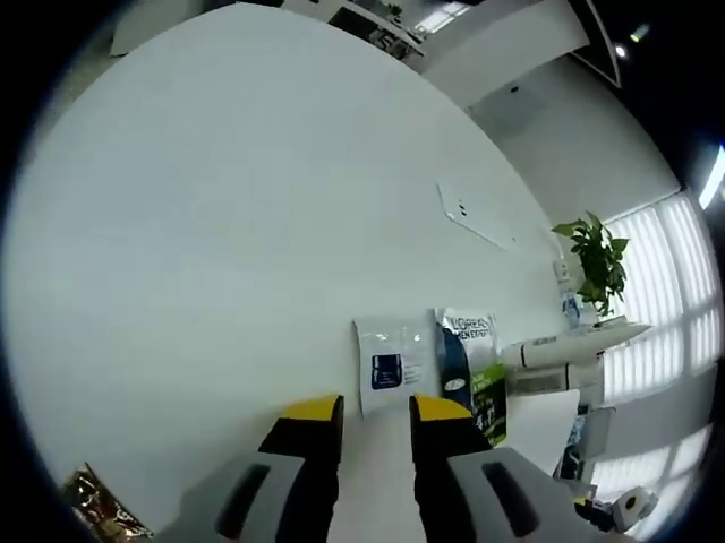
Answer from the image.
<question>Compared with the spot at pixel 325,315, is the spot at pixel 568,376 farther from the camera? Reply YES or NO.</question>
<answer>YES</answer>
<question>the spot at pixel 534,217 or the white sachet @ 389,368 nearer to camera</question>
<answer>the white sachet @ 389,368</answer>
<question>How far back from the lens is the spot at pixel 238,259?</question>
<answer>around 10.5 cm</answer>
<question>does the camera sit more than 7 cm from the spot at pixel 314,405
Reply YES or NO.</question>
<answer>YES</answer>
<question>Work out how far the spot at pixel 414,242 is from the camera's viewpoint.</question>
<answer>around 19.2 cm</answer>
